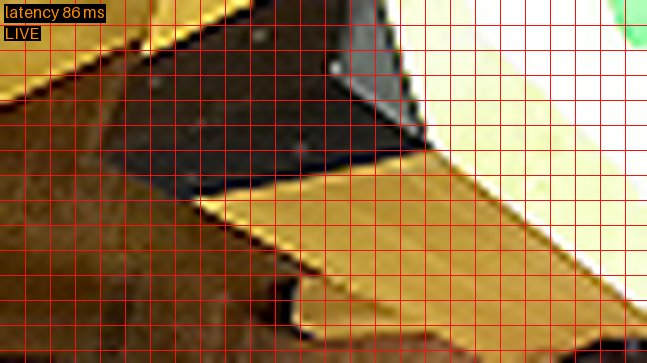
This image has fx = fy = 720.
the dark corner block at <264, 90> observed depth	0.246 metres
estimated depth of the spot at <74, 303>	0.977 metres
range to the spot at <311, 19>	0.248 metres
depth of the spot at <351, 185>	0.288 metres
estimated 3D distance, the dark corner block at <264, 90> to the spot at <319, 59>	0.024 metres
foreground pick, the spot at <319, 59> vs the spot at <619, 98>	the spot at <319, 59>
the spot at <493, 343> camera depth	0.437 metres
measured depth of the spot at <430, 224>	0.311 metres
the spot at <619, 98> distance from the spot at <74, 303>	0.789 metres
